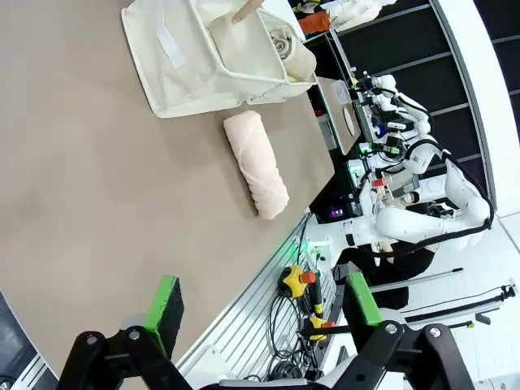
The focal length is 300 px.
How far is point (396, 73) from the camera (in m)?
3.447
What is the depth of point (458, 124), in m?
3.299
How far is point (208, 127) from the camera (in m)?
0.532
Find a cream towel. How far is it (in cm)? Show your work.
Location: (256, 165)
Edge pixels: (238, 114), (277, 214)
Apparent size = √((277 − 238)² + (214 − 114)²) = 107 px
Physical size ≈ 20.9 cm
Depth = focal length × physical size ÷ apparent size = 300 × 20.9 ÷ 107 = 58.6 cm
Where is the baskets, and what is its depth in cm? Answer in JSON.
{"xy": [188, 57], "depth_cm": 36.7}
